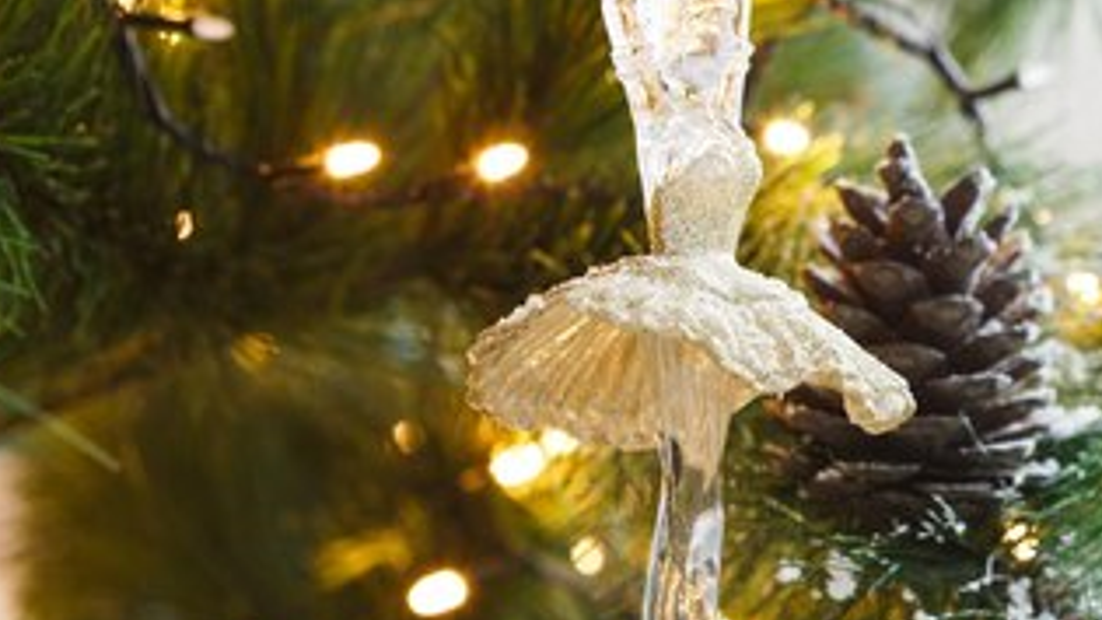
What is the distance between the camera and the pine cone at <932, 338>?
~51.7 centimetres
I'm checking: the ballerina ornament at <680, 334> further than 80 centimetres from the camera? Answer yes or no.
no
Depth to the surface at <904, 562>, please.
~51.7 centimetres
